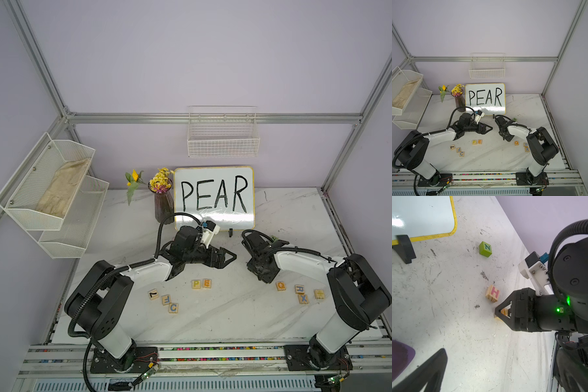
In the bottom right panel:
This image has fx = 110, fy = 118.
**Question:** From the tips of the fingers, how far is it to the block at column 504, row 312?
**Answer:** ~156 mm

